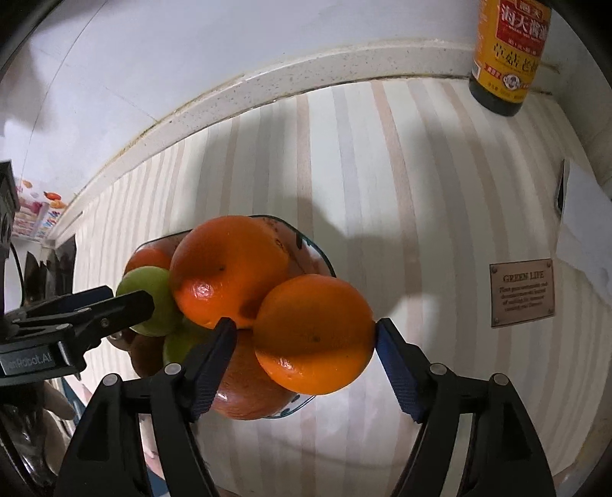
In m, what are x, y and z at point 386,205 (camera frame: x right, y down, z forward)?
(0.063, -0.042, 0.172)

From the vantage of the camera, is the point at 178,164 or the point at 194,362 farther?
the point at 178,164

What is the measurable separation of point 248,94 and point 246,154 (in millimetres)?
78

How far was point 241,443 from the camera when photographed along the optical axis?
0.595 feet

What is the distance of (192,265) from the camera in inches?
4.84

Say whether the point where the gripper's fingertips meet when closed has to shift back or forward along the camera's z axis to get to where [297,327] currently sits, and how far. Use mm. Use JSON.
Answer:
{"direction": "back", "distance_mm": 31}

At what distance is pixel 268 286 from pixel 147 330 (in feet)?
0.341

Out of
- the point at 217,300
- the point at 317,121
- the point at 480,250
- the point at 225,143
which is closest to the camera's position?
the point at 217,300

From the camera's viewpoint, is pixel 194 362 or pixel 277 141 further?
pixel 277 141

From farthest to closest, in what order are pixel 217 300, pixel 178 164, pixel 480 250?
pixel 178 164
pixel 480 250
pixel 217 300

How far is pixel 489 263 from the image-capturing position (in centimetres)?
13.9

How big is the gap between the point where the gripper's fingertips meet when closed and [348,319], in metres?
0.036

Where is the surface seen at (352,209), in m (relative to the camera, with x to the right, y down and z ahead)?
(0.038, -0.040, 0.181)

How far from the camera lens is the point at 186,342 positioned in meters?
0.156

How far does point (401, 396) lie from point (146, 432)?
39.4cm

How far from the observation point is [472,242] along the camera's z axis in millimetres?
145

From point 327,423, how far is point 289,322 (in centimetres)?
12.6

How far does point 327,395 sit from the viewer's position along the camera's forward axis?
16.5cm

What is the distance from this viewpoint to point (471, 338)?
0.135 meters

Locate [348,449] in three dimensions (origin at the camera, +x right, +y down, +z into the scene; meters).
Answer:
(0.037, 0.160, 0.150)

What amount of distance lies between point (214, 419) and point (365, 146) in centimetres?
30.5

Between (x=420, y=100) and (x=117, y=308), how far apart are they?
292 millimetres

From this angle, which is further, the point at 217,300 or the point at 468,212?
the point at 468,212

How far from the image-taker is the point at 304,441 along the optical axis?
16.3 centimetres

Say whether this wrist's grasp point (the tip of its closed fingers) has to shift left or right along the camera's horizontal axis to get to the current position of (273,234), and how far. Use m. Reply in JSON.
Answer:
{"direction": "left", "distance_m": 0.020}

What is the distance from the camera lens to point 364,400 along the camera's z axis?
0.508ft

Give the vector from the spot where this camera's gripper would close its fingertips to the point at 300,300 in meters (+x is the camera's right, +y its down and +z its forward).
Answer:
(-0.003, -0.019, -0.027)
